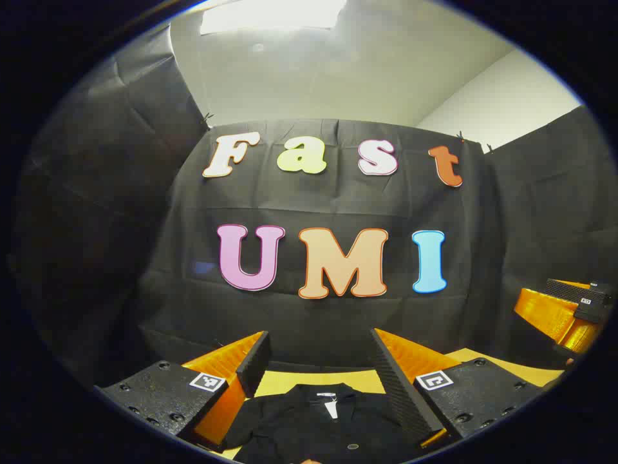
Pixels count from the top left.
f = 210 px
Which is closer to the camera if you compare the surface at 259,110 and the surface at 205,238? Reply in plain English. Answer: The surface at 205,238 is the nearer one.
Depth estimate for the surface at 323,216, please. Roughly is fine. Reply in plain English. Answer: I'd say 791 millimeters.
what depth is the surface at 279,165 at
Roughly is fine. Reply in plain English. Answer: Its depth is about 902 millimeters.
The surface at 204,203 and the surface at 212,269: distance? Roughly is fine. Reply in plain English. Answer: Somewhere around 354 millimeters.
